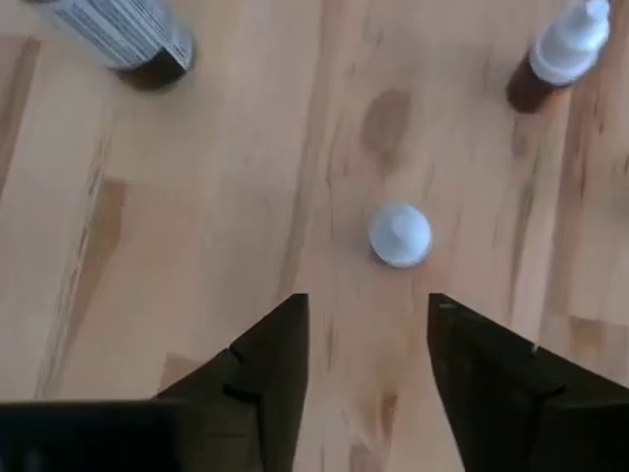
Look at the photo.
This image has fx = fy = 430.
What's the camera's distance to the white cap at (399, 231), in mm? 115 millimetres
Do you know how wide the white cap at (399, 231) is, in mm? 18 millimetres
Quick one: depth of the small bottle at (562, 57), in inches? 4.8 inches
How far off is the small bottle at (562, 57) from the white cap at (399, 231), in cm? 7.0 centimetres
